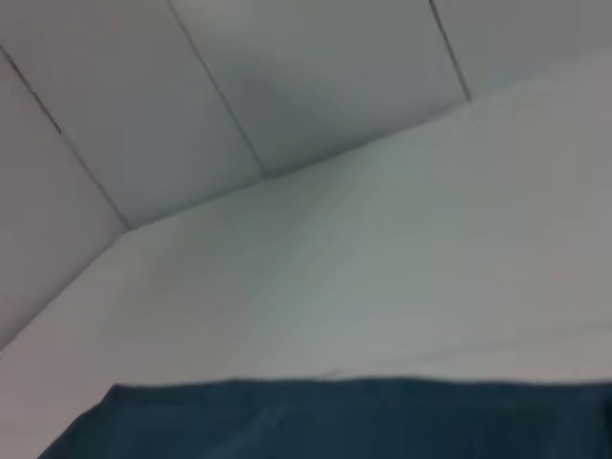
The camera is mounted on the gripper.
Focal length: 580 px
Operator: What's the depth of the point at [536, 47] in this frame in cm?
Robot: 83.5
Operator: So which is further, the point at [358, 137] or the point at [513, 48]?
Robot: point at [358, 137]
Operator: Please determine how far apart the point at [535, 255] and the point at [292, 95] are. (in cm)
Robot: 59.9
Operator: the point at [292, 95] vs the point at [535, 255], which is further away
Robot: point at [292, 95]
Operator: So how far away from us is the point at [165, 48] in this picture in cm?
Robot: 101.5
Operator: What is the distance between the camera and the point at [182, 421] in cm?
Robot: 52.2
